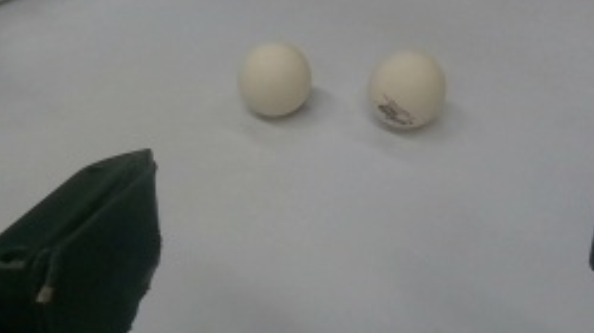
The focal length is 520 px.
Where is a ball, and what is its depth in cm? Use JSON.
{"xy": [276, 75], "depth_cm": 26.3}
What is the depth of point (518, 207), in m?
0.235
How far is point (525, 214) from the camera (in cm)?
23.1
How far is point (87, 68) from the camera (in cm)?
33.4
